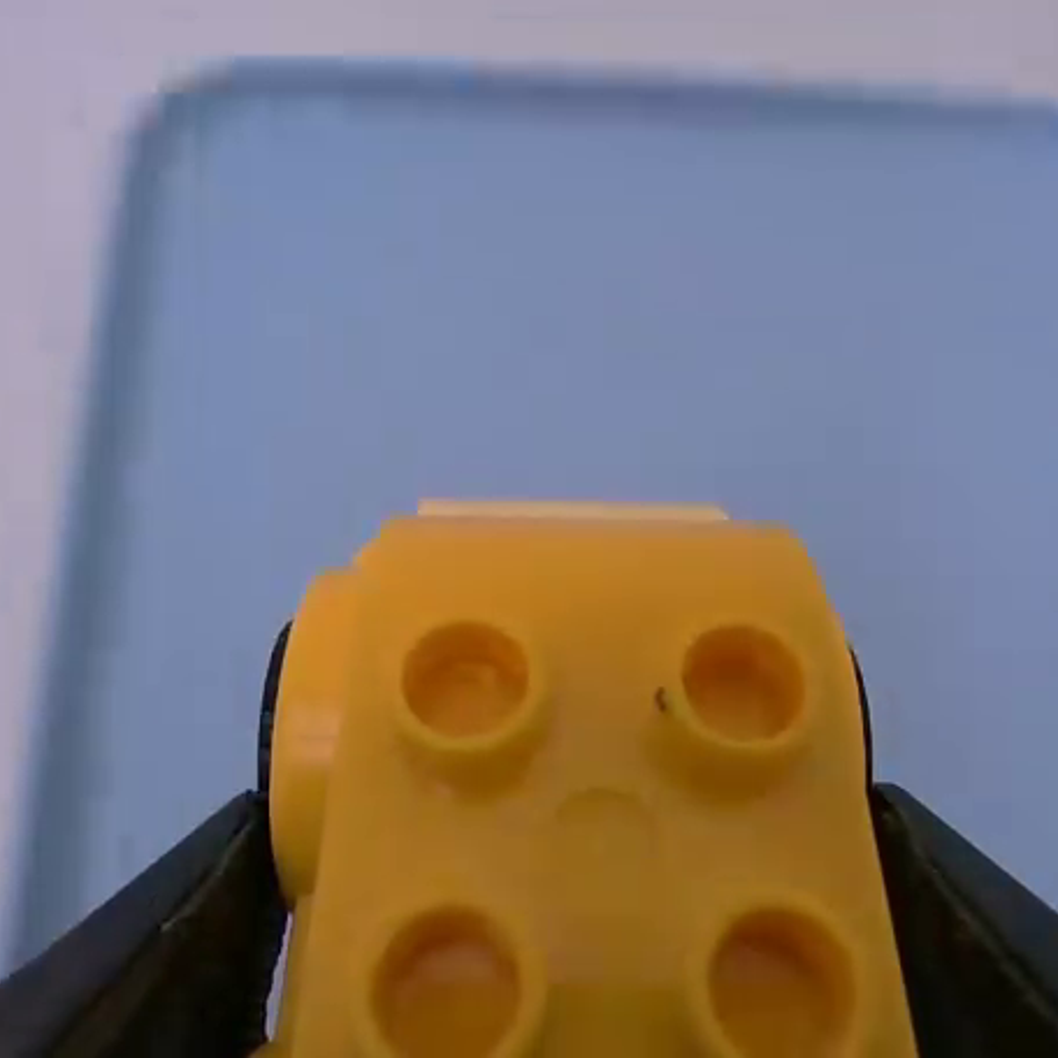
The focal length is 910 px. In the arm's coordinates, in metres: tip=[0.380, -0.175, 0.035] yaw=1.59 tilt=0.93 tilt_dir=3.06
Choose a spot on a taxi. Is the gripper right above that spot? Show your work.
Taxi: at (599, 759)
Going straight down, the gripper lands at: (575, 845)
Offset right in the picture ≈ -0.001 m
Offset up in the picture ≈ 0.003 m
Picture right, in the arm's axes = (cos(yaw), sin(yaw)) = (cos(1.59), sin(1.59)) = (-0.019, 1.000)
Picture up, in the arm's axes = (-sin(yaw), cos(yaw)) = (-1.000, -0.019)
Move = offset right * picture right + offset up * picture up = -0.001 * (-0.019, 1.000) + 0.003 * (-1.000, -0.019) = (-0.003, -0.001) m
Goal = tip + move = (0.380, -0.175) + (-0.003, -0.001) = (0.377, -0.176) m
Length of the move = sqrt((-0.003)^2 + (-0.001)^2) = 0.003 m
Lined up (within 0.02 m)? 0.003 < 0.02, so yes
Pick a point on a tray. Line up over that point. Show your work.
Tray: at (616, 316)
Going straight down, the gripper lands at: (575, 845)
Offset right in the picture ≈ 0.019 m
Offset up in the picture ≈ 0.128 m
Picture right, in the arm's axes = (cos(yaw), sin(yaw)) = (cos(1.59), sin(1.59)) = (-0.019, 1.000)
Picture up, in the arm's axes = (-sin(yaw), cos(yaw)) = (-1.000, -0.019)
Move = offset right * picture right + offset up * picture up = 0.019 * (-0.019, 1.000) + 0.128 * (-1.000, -0.019) = (-0.128, 0.017) m
Goal = tip + move = (0.380, -0.175) + (-0.128, 0.017) = (0.252, -0.158) m
Length of the move = sqrt((-0.128)^2 + 0.017^2) = 0.129 m
Already lined up (within 0.02 m)? 0.129 >= 0.02, so no
